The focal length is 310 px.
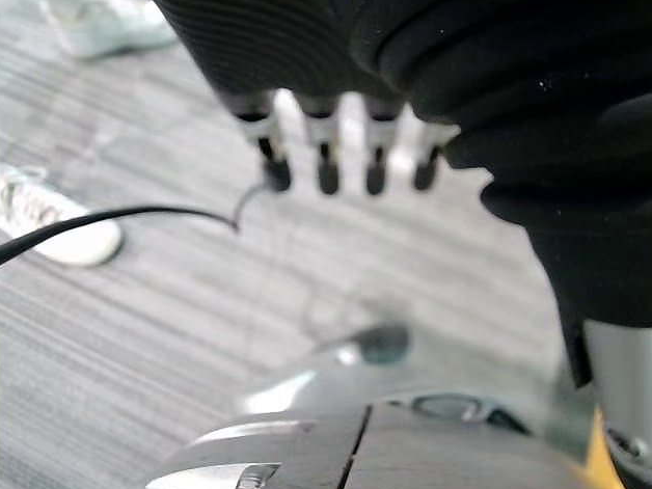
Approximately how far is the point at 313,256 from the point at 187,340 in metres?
0.24

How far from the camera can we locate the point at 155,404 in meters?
0.47

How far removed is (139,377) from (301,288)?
10.98 inches

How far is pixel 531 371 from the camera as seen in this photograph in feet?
1.64

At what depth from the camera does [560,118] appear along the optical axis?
0.163 feet

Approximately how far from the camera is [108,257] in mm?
535

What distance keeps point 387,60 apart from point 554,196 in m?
0.04

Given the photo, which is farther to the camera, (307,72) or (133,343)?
(133,343)

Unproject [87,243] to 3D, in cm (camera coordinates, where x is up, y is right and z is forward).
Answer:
(0.1, -38.9, 52.2)

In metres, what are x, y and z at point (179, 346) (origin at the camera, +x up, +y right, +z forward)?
(-0.161, -0.232, 0.496)

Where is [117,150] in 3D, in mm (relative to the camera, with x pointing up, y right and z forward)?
(176, -390, 603)

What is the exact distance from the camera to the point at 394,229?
579 mm

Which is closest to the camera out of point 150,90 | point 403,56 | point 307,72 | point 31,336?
point 403,56

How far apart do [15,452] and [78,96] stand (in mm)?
619

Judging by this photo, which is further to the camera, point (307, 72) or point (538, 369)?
point (538, 369)

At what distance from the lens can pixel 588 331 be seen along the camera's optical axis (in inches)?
2.65

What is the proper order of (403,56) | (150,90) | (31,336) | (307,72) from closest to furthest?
1. (403,56)
2. (307,72)
3. (31,336)
4. (150,90)

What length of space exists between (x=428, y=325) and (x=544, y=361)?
20.2cm

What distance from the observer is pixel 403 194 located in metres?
0.60

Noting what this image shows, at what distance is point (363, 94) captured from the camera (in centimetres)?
9.5

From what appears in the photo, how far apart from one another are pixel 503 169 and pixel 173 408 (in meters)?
0.55

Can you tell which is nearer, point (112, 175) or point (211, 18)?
point (211, 18)

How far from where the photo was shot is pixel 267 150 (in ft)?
0.40
